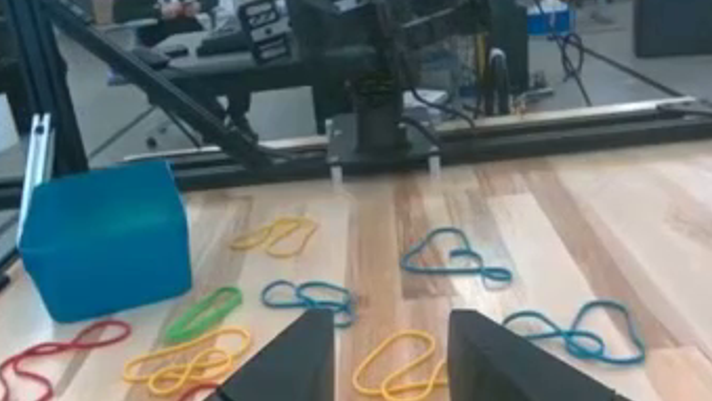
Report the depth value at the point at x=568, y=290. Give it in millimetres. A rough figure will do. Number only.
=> 483
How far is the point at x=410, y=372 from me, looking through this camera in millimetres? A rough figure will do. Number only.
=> 411
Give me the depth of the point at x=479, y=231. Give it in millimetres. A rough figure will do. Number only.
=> 588
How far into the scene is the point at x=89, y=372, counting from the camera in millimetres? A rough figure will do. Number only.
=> 444
